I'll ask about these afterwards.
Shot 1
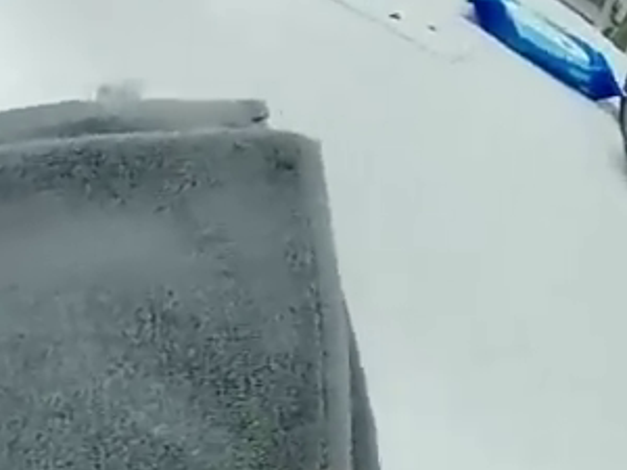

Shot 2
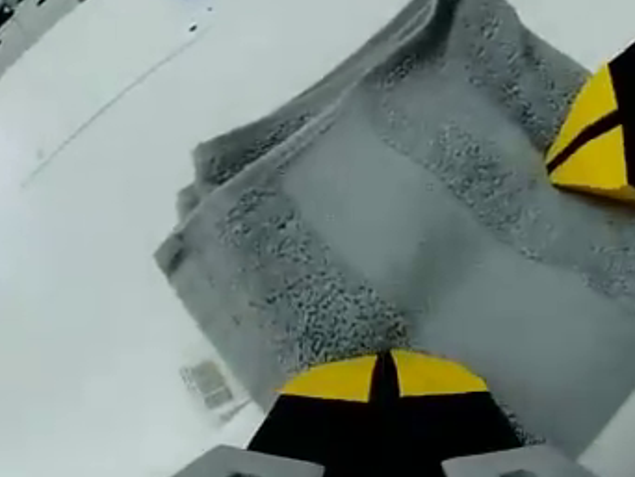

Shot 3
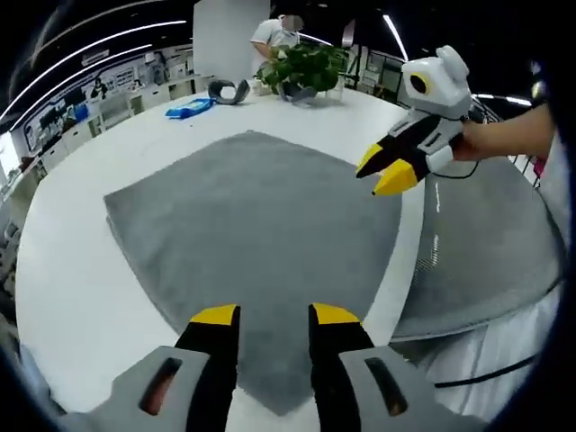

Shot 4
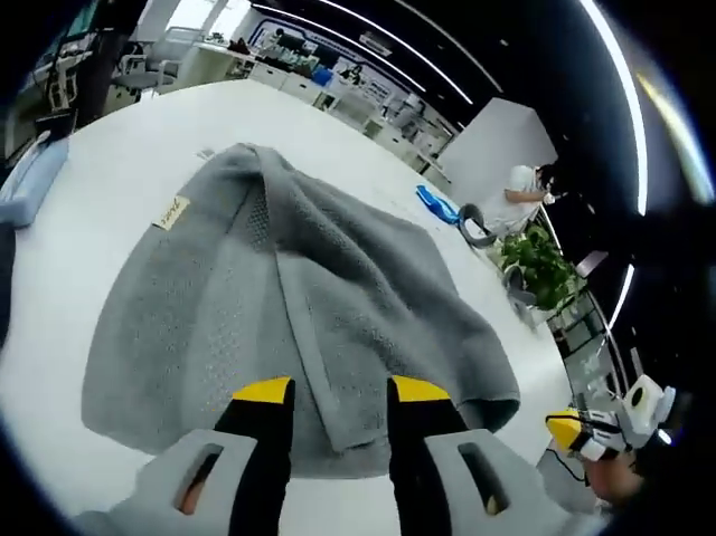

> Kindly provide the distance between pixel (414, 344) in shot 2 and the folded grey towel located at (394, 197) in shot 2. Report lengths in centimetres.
Straight line: 5.2cm.
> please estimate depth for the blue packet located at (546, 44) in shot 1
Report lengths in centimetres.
I'd say 36.7cm.
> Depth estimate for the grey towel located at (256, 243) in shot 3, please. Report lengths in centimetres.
It's about 20.5cm away.
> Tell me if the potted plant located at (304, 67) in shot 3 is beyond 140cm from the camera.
No.
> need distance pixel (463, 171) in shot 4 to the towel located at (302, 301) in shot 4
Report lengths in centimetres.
They're about 368.2cm apart.
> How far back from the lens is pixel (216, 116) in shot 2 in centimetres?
It's 23.9cm away.
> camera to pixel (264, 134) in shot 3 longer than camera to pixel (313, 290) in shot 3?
Yes.
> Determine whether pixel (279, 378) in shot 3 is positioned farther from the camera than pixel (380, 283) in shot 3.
No.
